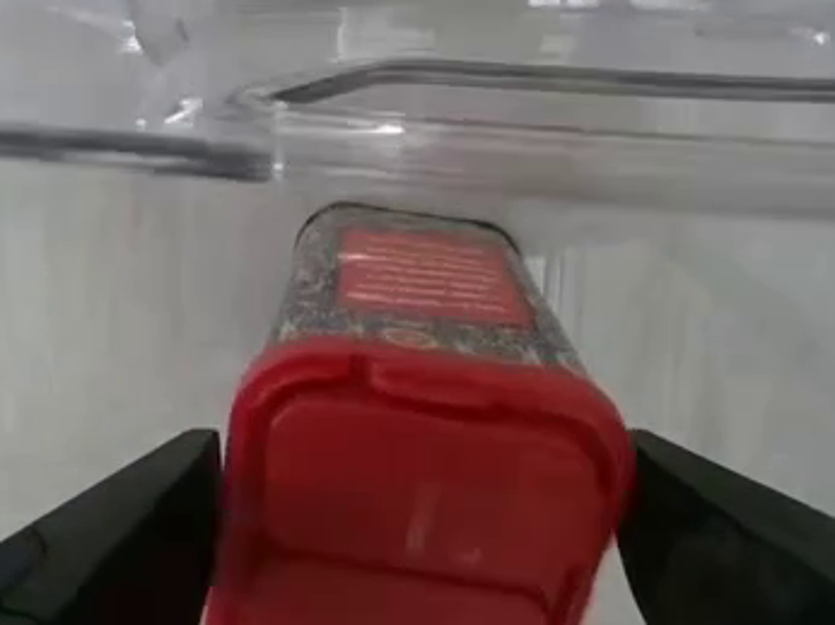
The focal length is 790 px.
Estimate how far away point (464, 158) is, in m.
0.16
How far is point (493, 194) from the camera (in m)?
0.16
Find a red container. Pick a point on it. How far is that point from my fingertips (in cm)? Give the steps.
Where the fingertips would meet: at (425, 469), depth ≈ 11.0 cm
Red container: at (430, 469), depth ≈ 8.7 cm
Ahead = object depth - fingertip depth = 8.7 - 11.0 = -2.3 cm
Right of the fingertips ≈ -0.1 cm
Down from the fingertips ≈ -0.4 cm
Straight-line distance = √(ahead² + right² + down²) = √((-2.3)² + (-0.1)² + (-0.4)²) = 2.3 cm
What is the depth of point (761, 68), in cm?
14.9
